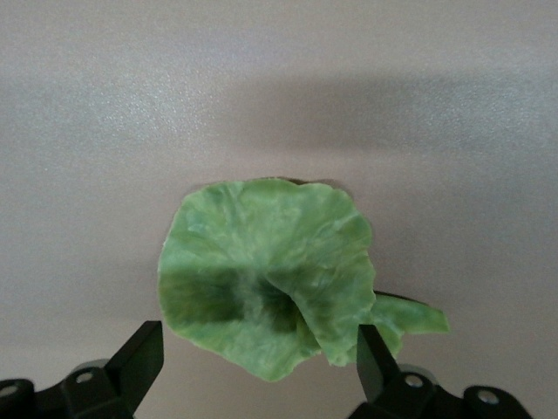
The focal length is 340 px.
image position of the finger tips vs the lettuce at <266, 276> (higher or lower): Lower.
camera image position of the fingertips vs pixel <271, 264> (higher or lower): Lower.
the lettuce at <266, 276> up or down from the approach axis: Up.
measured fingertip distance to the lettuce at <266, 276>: 3.1cm.
